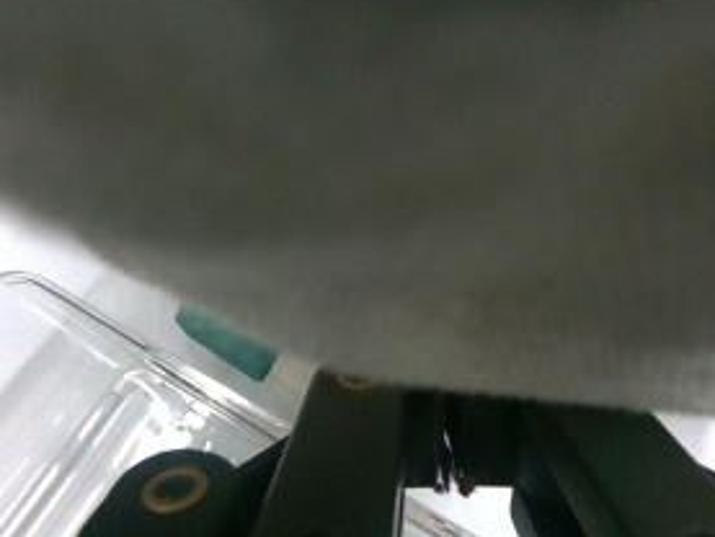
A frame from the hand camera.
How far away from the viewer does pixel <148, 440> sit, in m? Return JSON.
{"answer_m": 0.194}
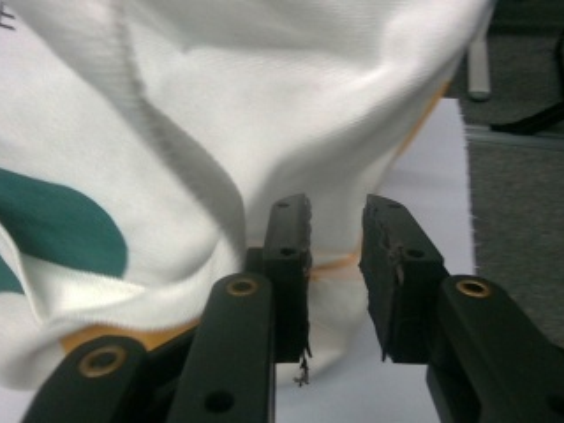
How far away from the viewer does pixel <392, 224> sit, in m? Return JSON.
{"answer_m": 0.088}
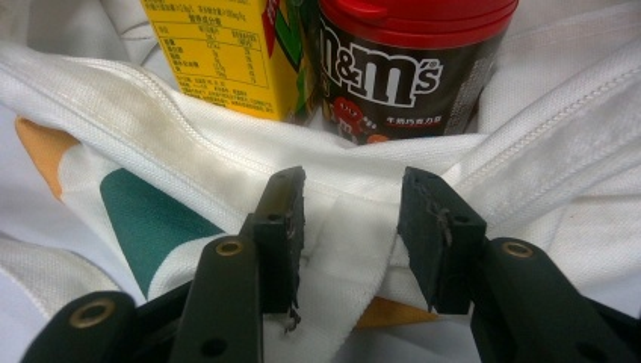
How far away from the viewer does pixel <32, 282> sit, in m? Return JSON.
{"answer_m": 0.095}
